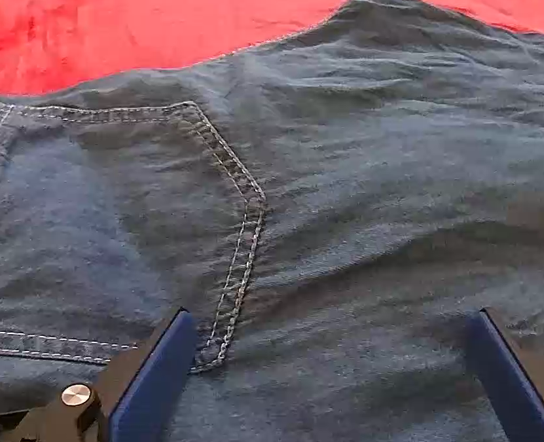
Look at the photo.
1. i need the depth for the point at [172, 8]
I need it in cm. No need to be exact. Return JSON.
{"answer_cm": 24}
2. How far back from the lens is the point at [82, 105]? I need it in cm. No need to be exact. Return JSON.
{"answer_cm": 15}
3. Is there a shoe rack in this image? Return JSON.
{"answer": false}
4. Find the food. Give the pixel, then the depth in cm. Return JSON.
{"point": null, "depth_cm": null}
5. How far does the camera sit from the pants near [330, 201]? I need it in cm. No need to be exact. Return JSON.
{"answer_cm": 14}
